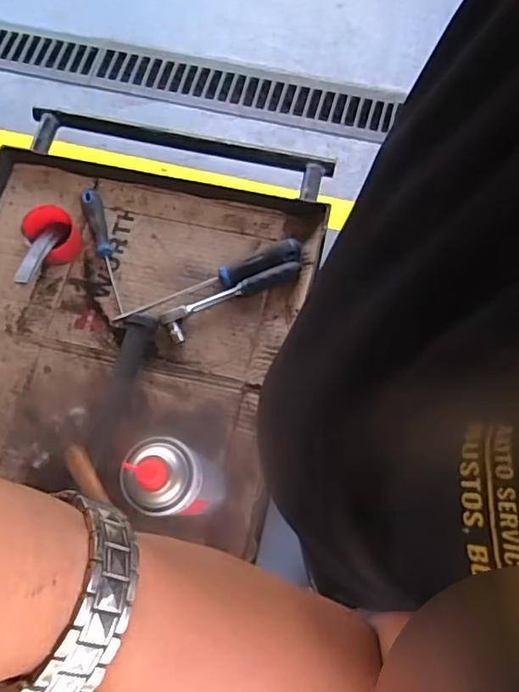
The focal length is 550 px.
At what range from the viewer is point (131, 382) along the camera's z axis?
69.7 cm

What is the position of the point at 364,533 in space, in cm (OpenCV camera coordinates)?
(7.7, 13.7, 40.2)

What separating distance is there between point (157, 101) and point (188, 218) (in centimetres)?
121.0

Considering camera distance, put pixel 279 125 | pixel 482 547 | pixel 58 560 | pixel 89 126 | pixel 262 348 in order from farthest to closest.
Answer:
1. pixel 279 125
2. pixel 89 126
3. pixel 262 348
4. pixel 482 547
5. pixel 58 560

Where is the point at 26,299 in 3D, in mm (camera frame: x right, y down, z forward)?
(-305, -61, 721)

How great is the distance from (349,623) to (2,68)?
2067mm

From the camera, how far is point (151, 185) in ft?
2.457

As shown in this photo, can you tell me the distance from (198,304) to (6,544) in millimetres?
580

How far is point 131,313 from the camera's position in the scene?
27.53 inches

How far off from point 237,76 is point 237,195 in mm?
1277

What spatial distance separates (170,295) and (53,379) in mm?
182

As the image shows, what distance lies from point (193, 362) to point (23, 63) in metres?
1.608

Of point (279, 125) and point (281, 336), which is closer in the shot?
point (281, 336)

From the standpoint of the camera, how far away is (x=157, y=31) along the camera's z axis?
183.0 centimetres

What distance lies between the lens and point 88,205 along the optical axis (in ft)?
2.390

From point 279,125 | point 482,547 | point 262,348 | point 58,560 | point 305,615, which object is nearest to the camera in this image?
point 58,560

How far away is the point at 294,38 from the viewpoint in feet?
5.855

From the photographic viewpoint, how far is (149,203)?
2.476 feet

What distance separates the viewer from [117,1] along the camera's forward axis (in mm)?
1900

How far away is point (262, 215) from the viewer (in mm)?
738

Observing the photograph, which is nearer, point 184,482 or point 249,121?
point 184,482

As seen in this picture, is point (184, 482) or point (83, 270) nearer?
point (184, 482)

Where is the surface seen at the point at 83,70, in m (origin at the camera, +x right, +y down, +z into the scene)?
(-0.579, -0.906, 1.813)
